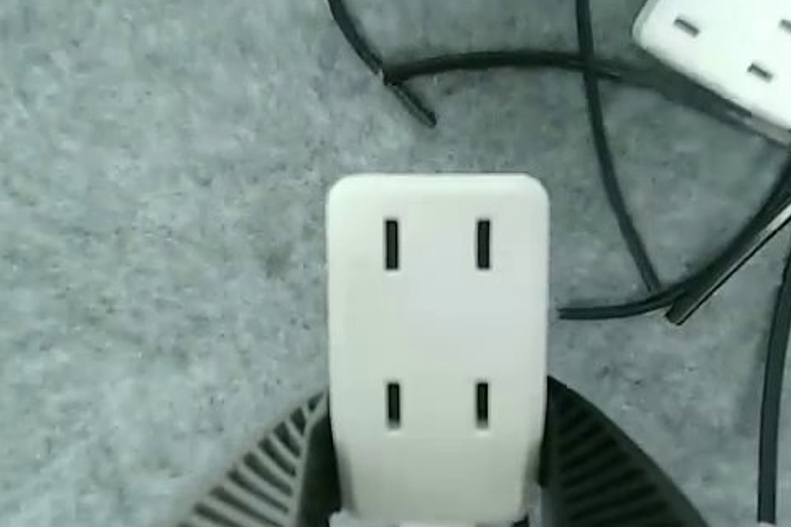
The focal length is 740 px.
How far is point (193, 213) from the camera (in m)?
0.204
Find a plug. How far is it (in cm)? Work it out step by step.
Position in the image: (437, 259)
Endpoints: (330, 365), (544, 365)
Size in the image = 544 - 330 = 214 px
Physical size ~ 3.2 cm
Depth = focal length * physical size / size in the image = 740 * 3.2 / 214 = 11.1 cm
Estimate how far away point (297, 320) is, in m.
0.211
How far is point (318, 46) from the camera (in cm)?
19.9
